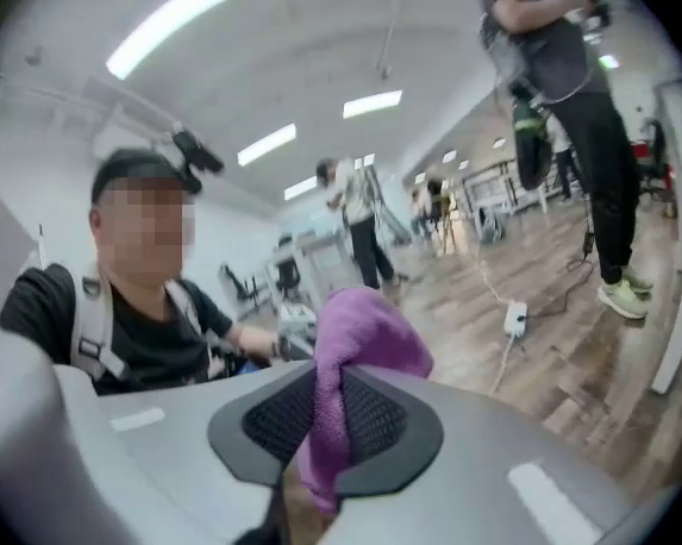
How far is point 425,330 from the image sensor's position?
0.932 metres

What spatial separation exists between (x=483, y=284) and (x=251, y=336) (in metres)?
1.379

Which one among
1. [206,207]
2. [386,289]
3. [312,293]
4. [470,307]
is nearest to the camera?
[470,307]

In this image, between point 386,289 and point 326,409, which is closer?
point 326,409

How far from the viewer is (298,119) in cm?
317.3

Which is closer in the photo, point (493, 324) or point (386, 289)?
point (493, 324)

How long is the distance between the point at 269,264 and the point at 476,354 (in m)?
1.598

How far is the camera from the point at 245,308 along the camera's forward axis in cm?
320.8

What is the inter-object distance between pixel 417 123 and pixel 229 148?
4.616m

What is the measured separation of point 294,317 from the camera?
400mm

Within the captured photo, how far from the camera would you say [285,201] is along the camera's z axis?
5.586 m

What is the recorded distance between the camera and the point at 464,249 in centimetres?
196.5

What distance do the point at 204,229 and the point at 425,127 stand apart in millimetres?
5568

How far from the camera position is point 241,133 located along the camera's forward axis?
2830 mm

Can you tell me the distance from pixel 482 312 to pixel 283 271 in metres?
2.283

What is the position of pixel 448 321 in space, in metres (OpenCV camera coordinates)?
(0.594, 0.271, 0.908)

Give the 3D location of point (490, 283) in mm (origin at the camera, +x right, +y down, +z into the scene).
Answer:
(1022, 75, 1041)

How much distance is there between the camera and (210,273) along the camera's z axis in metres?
2.673

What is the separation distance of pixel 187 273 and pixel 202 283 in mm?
307

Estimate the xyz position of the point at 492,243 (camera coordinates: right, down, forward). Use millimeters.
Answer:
(1737, -334, 1737)

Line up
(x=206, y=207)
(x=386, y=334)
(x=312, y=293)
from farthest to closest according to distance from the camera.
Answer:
(x=206, y=207) → (x=312, y=293) → (x=386, y=334)

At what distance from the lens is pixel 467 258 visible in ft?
5.446
